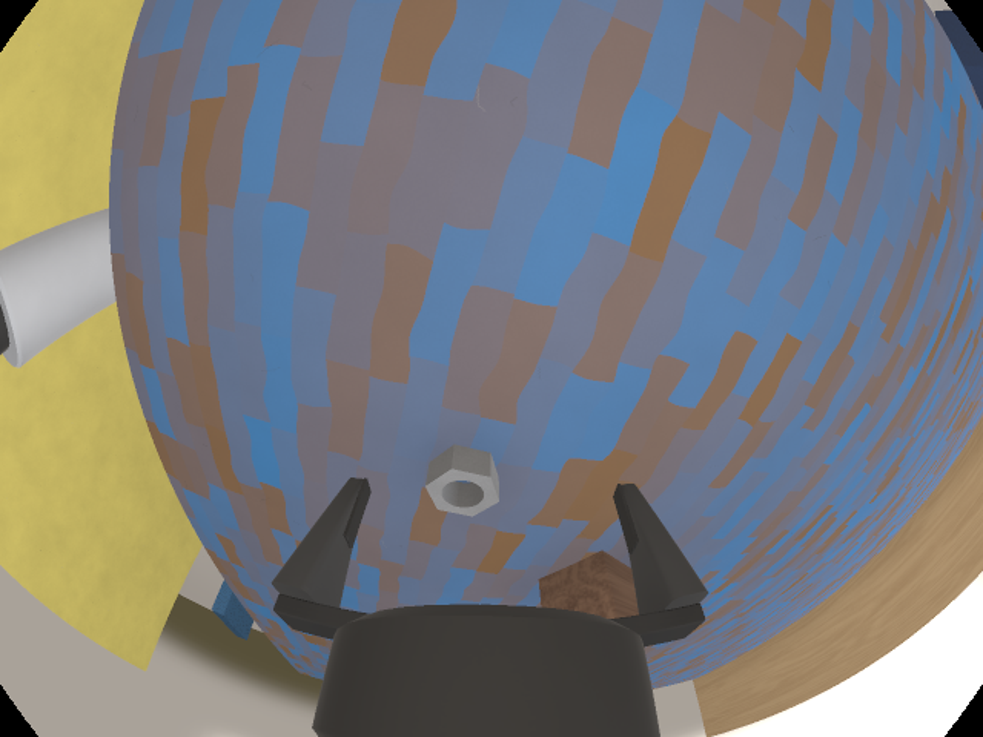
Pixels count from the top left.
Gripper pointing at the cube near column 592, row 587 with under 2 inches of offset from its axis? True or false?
False.
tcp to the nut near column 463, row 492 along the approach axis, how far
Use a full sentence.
The approach depth from the fingertips to the nut near column 463, row 492 is about 1.7 centimeters.
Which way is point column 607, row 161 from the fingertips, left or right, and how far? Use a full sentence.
Seen from the wrist camera, point column 607, row 161 is offset from the fingertips by 3.2 centimeters right.
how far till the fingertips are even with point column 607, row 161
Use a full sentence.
Counting only the direction the gripper points, point column 607, row 161 is ahead of the jaw tips by 2.2 centimeters.
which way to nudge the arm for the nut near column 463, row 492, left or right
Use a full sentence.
The nut near column 463, row 492 is positioned to the gripper's left.
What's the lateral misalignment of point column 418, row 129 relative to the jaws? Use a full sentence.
Seen from the wrist camera, point column 418, row 129 is offset from the fingertips by 2.1 centimeters left.
